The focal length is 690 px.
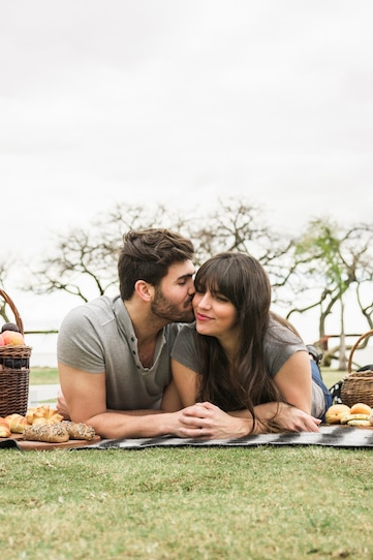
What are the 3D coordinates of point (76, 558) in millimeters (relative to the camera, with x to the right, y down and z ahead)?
(-300, 763, 1888)

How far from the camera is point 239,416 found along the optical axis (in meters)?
4.34

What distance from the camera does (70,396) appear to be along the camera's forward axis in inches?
167

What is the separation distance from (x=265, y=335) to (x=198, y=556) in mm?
2367

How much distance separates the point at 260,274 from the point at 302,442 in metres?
1.00

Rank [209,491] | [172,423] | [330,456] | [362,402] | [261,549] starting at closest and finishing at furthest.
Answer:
[261,549] → [209,491] → [330,456] → [172,423] → [362,402]

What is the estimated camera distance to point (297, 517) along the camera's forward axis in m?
2.29

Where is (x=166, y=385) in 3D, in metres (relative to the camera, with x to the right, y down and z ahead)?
(-0.13, 0.70, 4.55)

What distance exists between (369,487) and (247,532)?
915 millimetres

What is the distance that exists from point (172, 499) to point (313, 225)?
23.0m

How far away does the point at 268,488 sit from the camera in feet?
9.12

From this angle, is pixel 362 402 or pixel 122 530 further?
pixel 362 402

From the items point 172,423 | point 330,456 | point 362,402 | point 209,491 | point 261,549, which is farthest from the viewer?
point 362,402

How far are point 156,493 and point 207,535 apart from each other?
2.32 ft

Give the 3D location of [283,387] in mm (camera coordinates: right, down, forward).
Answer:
(598, 665, 4259)

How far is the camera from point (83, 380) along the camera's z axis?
13.7ft

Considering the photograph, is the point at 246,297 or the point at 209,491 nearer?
the point at 209,491

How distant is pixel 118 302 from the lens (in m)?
4.36

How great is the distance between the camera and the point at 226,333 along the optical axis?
4146mm

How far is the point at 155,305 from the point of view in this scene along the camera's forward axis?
417 centimetres

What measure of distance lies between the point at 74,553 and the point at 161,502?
2.17 feet

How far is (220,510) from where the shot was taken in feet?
7.85

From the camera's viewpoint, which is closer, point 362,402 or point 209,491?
point 209,491
